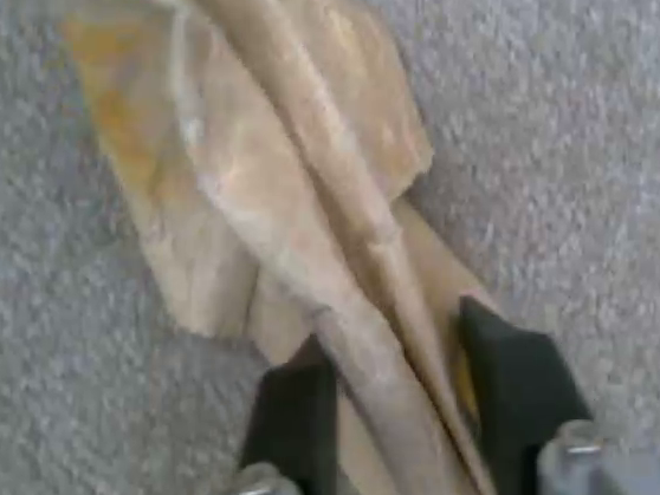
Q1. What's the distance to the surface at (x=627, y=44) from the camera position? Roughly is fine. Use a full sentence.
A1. Along the camera's viewing axis, the surface at (x=627, y=44) is 15 centimeters out.

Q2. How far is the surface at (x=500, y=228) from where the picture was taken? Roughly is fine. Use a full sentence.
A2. Seen from the camera, the surface at (x=500, y=228) lies at a depth of 14 centimeters.

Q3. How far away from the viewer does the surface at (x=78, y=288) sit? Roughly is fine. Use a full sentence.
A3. The surface at (x=78, y=288) has a depth from the camera of 13 centimeters.

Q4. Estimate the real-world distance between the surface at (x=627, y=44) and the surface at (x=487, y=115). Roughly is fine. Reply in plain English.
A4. Straight-line distance, the surface at (x=627, y=44) to the surface at (x=487, y=115): 4 centimeters.

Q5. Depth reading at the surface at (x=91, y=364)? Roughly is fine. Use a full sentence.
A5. The estimated depth of the surface at (x=91, y=364) from the camera is 13 centimeters.

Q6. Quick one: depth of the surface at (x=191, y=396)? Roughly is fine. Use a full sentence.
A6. The photo places the surface at (x=191, y=396) at a depth of 13 centimeters.

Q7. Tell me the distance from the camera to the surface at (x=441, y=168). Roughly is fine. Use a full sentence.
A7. The distance between the lens and the surface at (x=441, y=168) is 14 centimeters.

